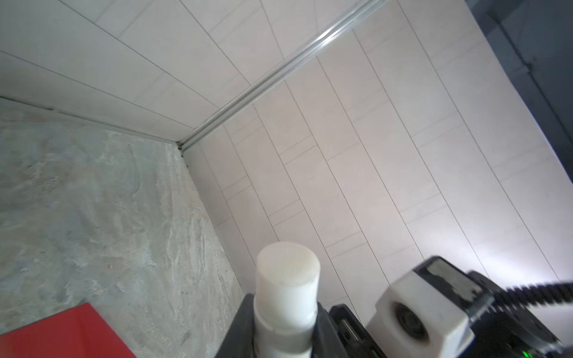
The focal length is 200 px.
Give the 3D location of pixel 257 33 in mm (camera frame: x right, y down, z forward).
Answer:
(-49, -373, 509)

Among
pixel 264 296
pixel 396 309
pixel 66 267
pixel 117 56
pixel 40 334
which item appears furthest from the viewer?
pixel 117 56

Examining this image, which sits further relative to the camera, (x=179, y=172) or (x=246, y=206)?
(x=246, y=206)

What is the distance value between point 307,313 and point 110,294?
17.03 inches

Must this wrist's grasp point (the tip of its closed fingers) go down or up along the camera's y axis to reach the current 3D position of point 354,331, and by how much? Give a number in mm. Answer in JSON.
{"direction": "down", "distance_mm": 56}

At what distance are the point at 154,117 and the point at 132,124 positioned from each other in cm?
5.8

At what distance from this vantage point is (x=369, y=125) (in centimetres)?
62.3

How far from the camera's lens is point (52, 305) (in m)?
0.284

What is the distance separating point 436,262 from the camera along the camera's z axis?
119 millimetres

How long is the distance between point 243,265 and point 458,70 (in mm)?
875

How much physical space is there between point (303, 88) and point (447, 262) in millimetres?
657

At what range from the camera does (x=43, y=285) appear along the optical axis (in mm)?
285

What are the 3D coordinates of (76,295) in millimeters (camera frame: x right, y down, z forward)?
(-312, 152, 312)

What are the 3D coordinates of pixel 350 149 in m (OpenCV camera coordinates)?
(0.236, -0.121, 0.640)

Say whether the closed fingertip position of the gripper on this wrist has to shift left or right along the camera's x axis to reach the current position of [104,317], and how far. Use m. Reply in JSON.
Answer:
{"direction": "left", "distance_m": 0.283}

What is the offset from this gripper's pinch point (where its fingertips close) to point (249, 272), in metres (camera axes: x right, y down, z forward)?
(-0.099, 0.231, 0.647)

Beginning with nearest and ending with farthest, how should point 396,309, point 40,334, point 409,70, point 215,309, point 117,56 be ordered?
point 396,309
point 40,334
point 117,56
point 215,309
point 409,70

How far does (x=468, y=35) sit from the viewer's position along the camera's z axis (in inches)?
21.81

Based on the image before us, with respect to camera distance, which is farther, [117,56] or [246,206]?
[246,206]

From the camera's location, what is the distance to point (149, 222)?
1.589ft

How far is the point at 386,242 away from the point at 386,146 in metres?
0.279

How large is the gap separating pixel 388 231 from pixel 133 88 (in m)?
0.784

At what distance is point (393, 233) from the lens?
61.7 centimetres

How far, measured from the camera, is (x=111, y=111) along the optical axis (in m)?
0.505

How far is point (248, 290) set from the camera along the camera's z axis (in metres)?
0.744

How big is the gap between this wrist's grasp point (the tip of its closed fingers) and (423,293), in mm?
81
